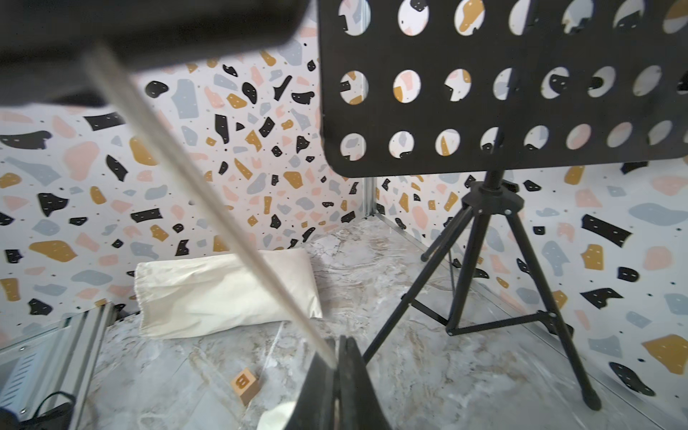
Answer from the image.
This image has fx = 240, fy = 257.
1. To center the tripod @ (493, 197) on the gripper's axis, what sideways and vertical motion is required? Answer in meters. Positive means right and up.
0.179, -0.023
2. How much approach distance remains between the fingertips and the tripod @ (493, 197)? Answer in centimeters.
19.9
